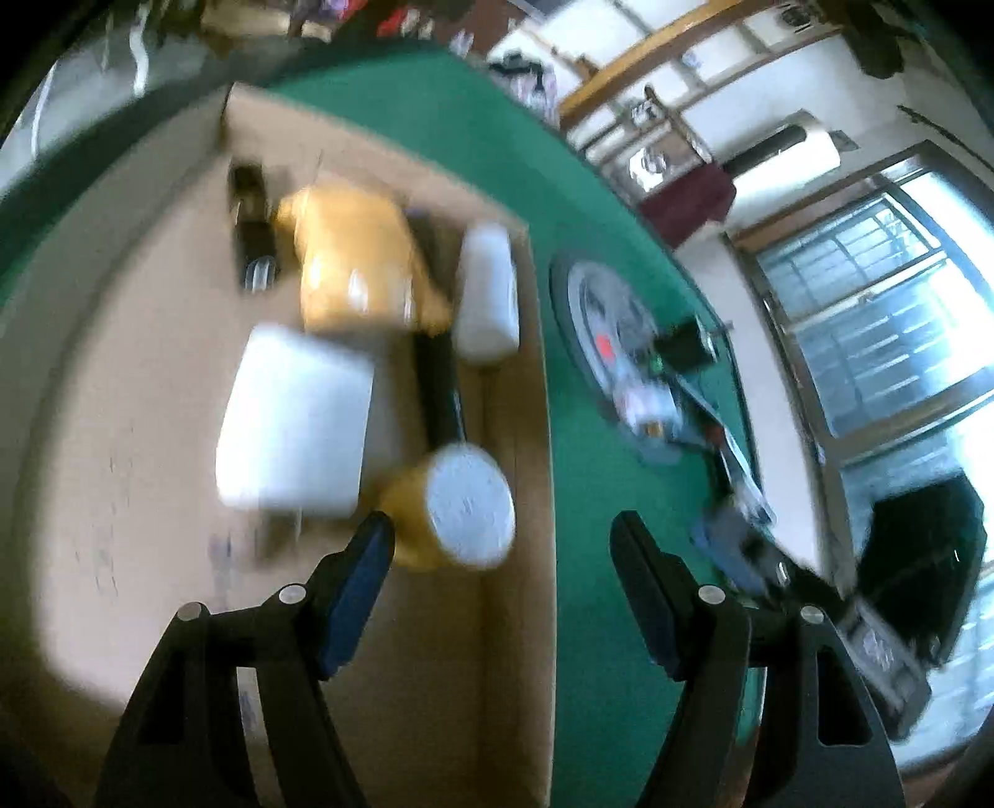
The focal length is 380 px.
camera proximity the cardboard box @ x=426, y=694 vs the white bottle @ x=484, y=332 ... cardboard box
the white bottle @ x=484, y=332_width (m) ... 0.028
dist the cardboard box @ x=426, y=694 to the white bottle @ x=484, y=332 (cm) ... 15.3
